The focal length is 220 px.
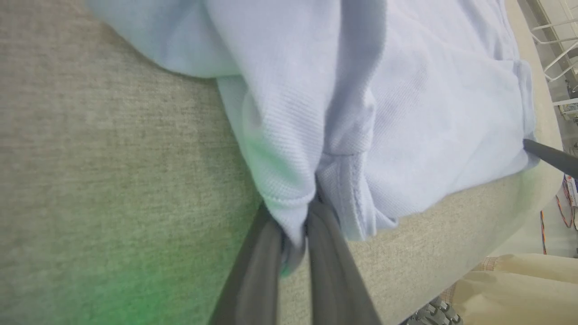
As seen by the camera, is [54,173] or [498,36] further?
[498,36]

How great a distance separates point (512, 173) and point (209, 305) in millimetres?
312

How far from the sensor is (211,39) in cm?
7.6

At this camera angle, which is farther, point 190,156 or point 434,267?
point 434,267

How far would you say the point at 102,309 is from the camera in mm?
65

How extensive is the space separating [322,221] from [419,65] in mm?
121

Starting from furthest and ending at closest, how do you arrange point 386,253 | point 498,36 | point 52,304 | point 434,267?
point 498,36 > point 434,267 > point 386,253 > point 52,304

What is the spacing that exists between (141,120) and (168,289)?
58 millimetres

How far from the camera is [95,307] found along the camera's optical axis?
64mm

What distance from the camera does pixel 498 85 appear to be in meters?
0.201

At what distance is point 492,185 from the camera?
0.693 feet

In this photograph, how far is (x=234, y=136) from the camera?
0.282 feet

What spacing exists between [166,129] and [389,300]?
0.507 feet

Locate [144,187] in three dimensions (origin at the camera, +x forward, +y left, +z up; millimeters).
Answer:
(71, 47, -11)

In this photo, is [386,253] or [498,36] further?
[498,36]

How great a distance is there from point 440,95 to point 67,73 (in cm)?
19.0

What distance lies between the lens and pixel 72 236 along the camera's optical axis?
6.2 centimetres

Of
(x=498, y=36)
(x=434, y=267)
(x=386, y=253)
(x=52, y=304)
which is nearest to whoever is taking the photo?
(x=52, y=304)

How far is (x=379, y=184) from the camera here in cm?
11.3

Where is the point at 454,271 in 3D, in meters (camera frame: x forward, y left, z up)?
(0.173, -0.134, -0.096)

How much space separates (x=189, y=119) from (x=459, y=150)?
18.0 centimetres

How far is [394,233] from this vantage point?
0.135m

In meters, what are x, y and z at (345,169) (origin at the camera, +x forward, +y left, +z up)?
(0.094, -0.024, -0.007)
